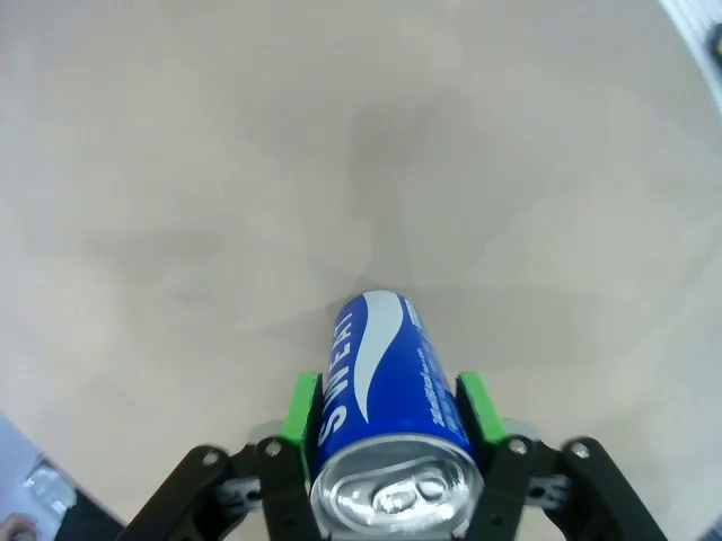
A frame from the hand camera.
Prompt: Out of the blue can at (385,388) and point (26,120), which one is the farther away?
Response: My answer is point (26,120).

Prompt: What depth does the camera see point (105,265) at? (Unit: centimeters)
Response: It's roughly 21.1cm from the lens.

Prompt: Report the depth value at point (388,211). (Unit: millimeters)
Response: I'd say 214mm.

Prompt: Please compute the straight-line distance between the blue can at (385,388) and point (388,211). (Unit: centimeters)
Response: roughly 11.8cm

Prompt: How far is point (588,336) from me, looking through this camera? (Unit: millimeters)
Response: The camera is 243mm from point (588,336).

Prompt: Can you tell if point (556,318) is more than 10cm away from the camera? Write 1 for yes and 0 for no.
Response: 1

